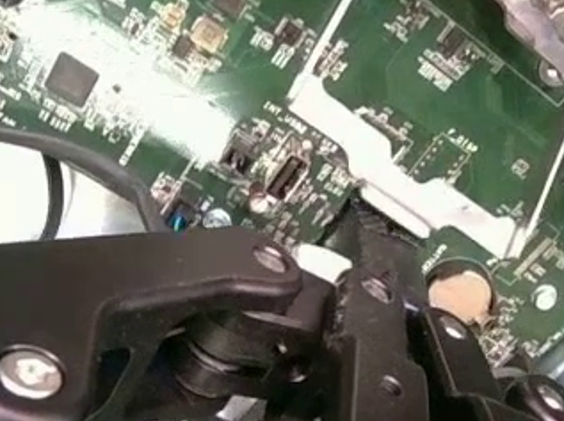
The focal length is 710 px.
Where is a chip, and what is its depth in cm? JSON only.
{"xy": [70, 82], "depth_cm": 18.0}
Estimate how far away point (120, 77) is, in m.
0.180
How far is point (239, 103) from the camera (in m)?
0.184
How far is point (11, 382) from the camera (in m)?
0.067
